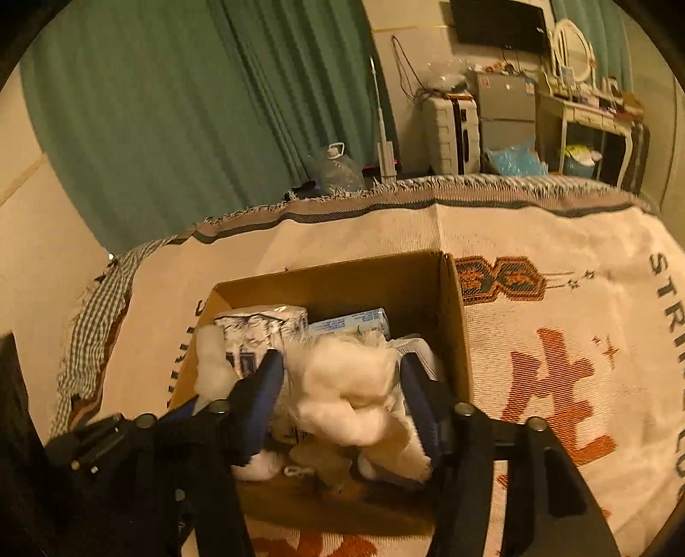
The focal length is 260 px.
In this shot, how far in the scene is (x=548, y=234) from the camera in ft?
0.922

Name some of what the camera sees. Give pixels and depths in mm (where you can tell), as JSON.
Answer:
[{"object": "cream blanket", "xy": [557, 300], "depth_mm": 227}, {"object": "water jug", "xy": [336, 169]}]

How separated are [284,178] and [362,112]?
792mm

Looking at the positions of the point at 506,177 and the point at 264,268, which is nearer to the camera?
the point at 264,268

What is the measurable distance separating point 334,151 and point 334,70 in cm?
73.2

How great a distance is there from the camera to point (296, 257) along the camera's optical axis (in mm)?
368

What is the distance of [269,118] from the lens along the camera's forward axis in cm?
163.7

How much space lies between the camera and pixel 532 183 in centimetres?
36.6

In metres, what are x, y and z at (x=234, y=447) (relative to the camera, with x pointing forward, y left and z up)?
(0.068, 0.034, -0.051)

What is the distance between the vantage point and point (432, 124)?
1.324 meters

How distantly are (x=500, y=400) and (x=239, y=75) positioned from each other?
2100 millimetres

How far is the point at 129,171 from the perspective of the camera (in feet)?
2.291

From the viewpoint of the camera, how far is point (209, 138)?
111.6 centimetres

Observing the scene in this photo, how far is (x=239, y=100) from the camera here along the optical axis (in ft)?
4.376

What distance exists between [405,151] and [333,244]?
1.744 m

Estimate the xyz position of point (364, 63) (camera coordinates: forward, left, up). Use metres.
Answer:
(1.341, -0.156, 1.561)

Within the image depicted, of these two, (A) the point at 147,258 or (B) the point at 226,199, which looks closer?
(A) the point at 147,258
